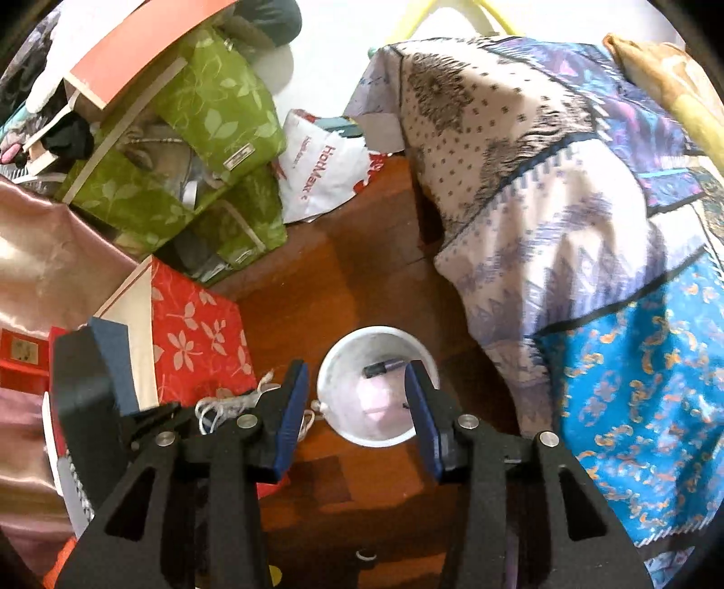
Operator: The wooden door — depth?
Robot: wooden door not visible
Operator: is there a small white bin here
Reply YES or NO.
Robot: YES
Operator: please estimate depth for the small dark stick
Robot: about 0.559 m
